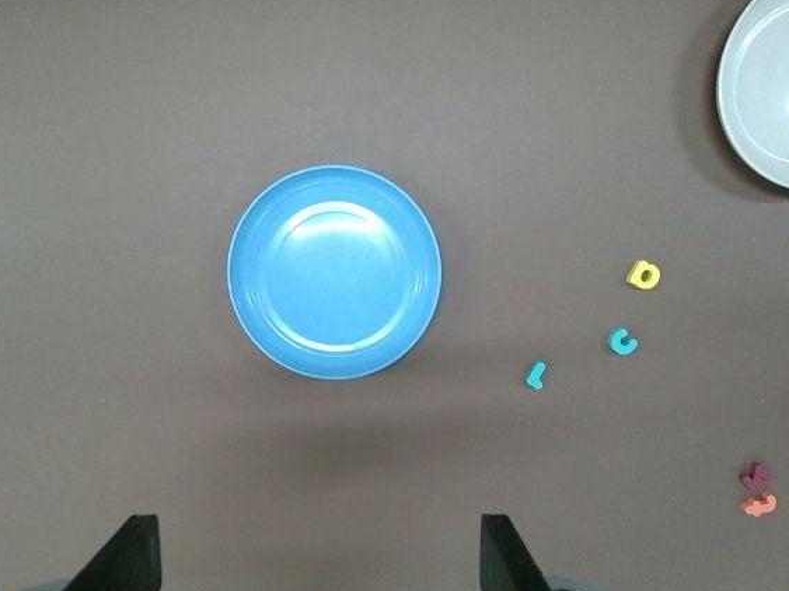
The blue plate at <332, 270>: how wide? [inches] 7.8 inches
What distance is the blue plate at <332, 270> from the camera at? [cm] 52.1 centimetres
